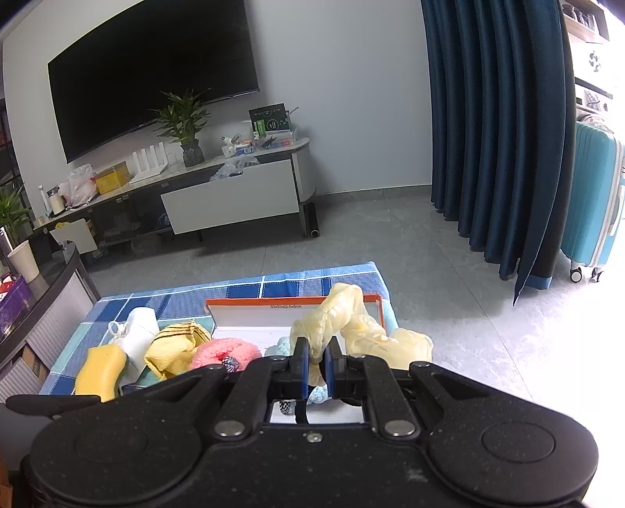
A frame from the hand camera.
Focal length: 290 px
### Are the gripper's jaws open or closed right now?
The jaws look nearly closed, with pale yellow material between or just beyond their tips.

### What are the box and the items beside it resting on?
They are on a surface covered with a blue checked cloth.

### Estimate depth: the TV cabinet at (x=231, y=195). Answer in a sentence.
I'd say 45.9 inches.

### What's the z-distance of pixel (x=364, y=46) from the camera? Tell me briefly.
45.8 inches, roughly.

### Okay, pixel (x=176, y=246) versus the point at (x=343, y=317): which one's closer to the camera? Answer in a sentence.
The point at (x=343, y=317) is closest.

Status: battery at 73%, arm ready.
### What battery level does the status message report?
73%

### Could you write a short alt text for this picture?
A black gripper works over an open box and assorted household items in a living room with a large wall-mounted TV.

